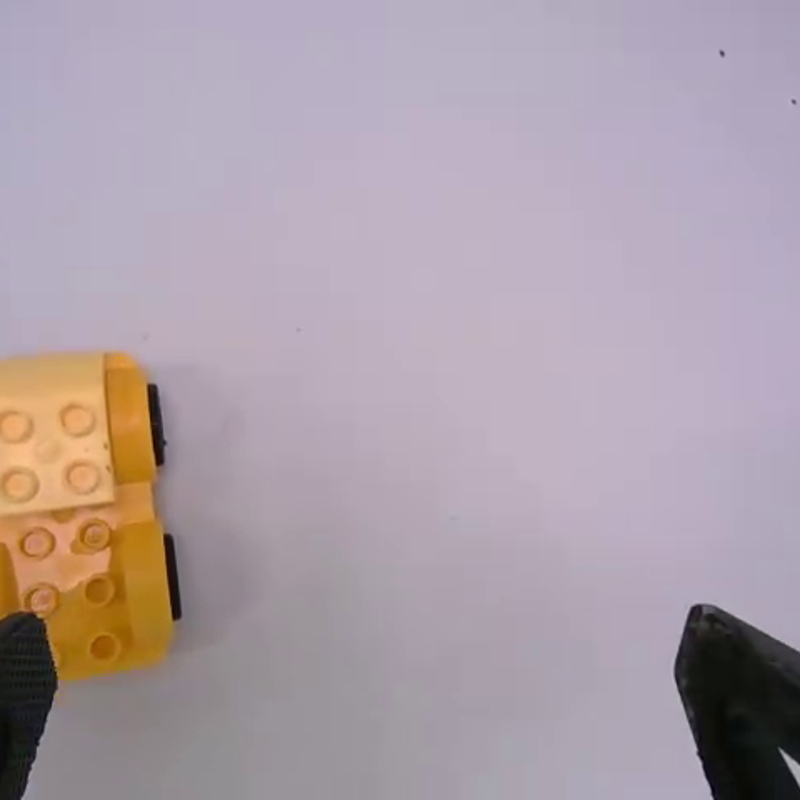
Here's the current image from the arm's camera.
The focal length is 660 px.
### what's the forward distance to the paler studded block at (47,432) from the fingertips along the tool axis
About 9 centimetres along the axis.

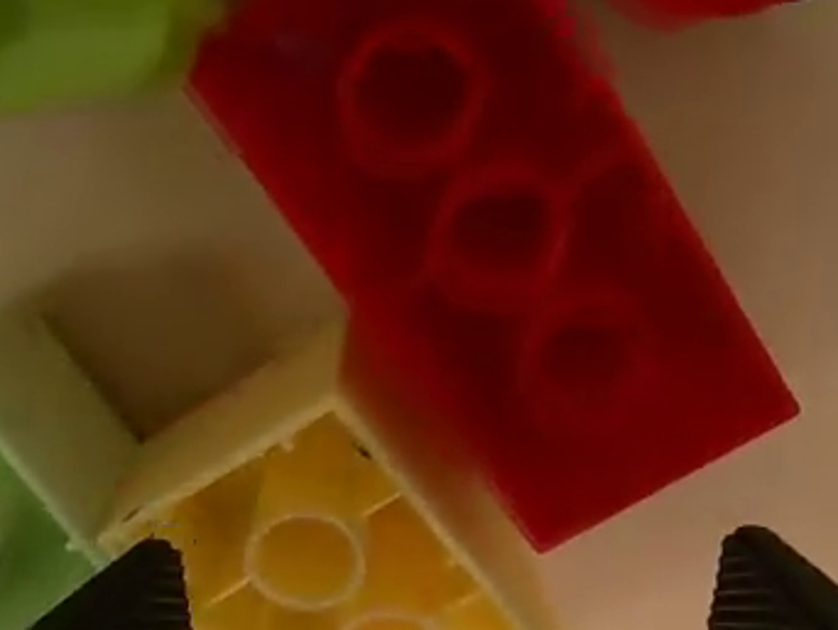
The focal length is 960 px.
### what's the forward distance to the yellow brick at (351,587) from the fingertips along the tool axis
About 1 centimetre along the axis.

